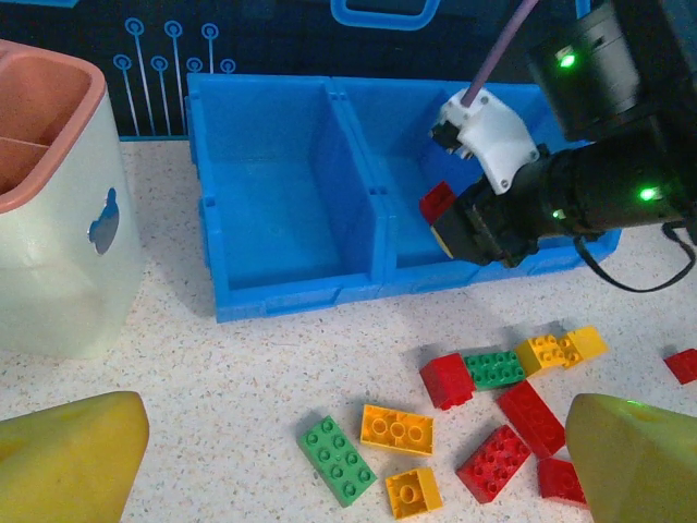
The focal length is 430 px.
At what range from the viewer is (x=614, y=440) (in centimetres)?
7.7

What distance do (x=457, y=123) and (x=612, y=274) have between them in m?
0.391

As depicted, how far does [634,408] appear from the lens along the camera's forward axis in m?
0.081

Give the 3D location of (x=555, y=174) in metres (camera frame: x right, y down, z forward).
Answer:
(0.136, -0.056, 0.277)

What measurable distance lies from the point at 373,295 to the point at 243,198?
0.636 feet

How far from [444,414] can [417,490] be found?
8.1cm

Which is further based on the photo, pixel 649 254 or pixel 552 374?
pixel 649 254

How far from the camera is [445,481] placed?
36.7 cm

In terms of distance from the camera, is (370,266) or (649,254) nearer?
(370,266)

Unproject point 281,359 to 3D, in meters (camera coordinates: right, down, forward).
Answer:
(-0.062, 0.092, 0.396)

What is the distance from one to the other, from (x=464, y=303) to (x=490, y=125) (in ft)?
0.748

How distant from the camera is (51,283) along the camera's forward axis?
259 millimetres

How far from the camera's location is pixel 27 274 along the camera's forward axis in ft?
0.795

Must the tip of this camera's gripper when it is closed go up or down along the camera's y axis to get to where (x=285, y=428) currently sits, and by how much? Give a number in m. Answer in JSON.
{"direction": "down", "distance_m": 0.110}

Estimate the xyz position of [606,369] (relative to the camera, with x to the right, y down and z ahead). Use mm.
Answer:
(288, 122, 470)

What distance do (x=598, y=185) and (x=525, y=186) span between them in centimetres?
5.2

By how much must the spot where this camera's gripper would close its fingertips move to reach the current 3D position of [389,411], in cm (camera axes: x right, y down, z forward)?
(3.4, 9.7, 27.6)

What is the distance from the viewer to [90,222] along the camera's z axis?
0.276 m

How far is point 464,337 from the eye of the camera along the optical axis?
0.454 metres

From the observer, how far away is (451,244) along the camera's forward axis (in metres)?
0.361

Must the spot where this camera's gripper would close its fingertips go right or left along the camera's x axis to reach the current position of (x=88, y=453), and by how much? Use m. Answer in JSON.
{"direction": "left", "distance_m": 0.048}

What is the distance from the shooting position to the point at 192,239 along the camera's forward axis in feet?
1.469

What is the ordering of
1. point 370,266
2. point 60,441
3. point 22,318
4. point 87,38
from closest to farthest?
point 60,441 < point 22,318 < point 370,266 < point 87,38

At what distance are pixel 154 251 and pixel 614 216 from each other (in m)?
0.400

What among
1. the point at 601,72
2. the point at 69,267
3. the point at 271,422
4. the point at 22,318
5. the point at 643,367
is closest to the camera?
the point at 601,72

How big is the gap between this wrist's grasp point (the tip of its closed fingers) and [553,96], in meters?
0.226

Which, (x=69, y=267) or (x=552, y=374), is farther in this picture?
(x=552, y=374)
